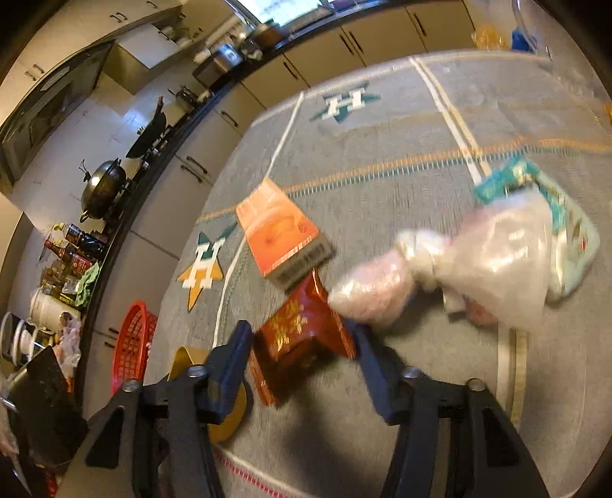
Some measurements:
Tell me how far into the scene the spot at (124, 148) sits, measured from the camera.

101.9 cm

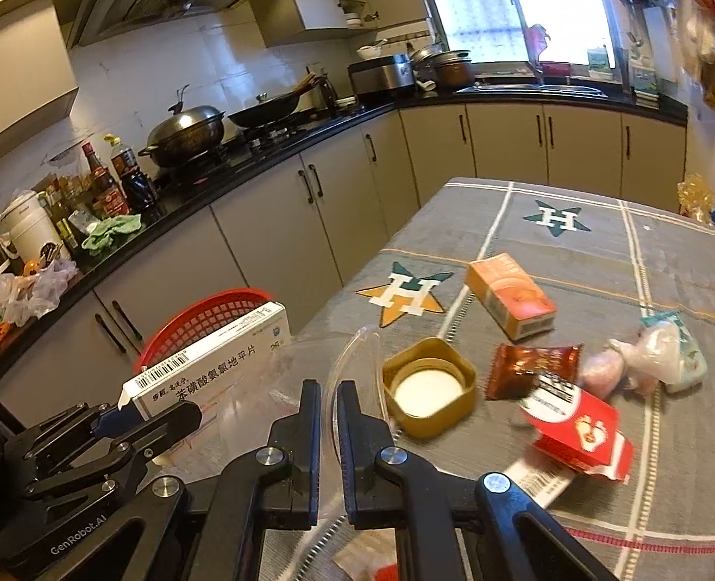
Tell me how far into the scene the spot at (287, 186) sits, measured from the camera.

105.0 cm

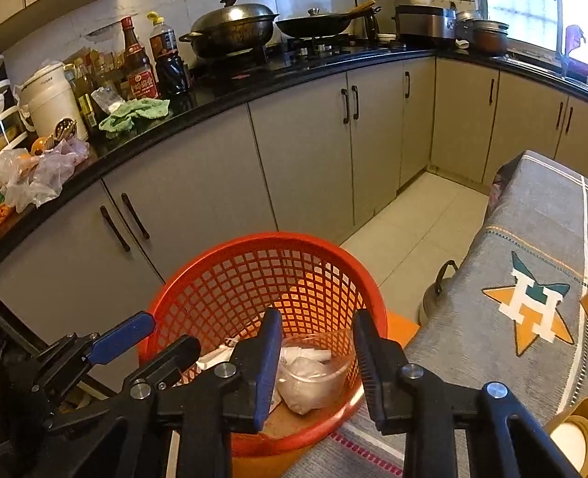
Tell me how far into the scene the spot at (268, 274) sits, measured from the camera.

31.1 cm

